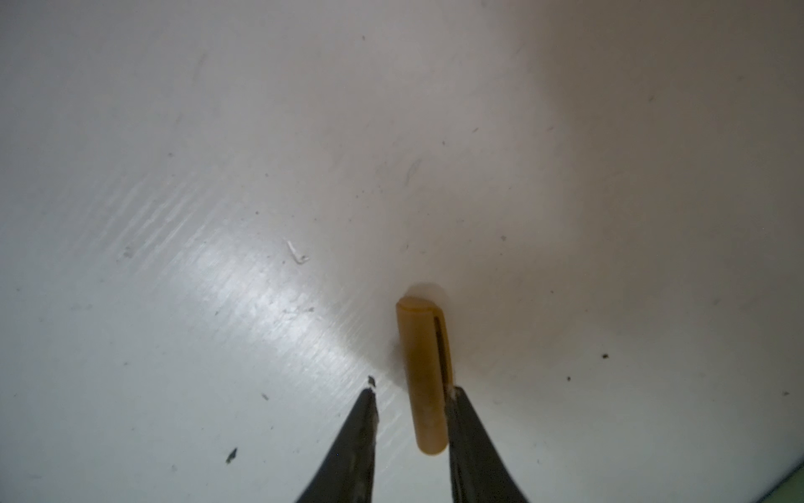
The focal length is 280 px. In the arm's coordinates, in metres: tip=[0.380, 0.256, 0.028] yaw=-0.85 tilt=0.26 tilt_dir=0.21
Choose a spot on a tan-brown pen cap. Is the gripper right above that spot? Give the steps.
Tan-brown pen cap: at (424, 348)
Going straight down, the gripper lands at: (403, 371)
Gap right in the image: about 0.006 m
Gap up in the image: about 0.015 m
Image right, in the arm's axes = (cos(yaw), sin(yaw)) = (cos(-0.85), sin(-0.85)) = (0.660, -0.751)
Image up, in the arm's axes = (-sin(yaw), cos(yaw)) = (0.751, 0.660)
Move = gap right * image right + gap up * image up = 0.006 * (0.660, -0.751) + 0.015 * (0.751, 0.660) = (0.015, 0.005) m
Goal = tip + move = (0.380, 0.256) + (0.015, 0.005) = (0.395, 0.261) m
Distance to move = sqrt(0.015^2 + 0.005^2) = 0.016 m
Lined up (within 0.02 m)? 0.016 < 0.02, so yes
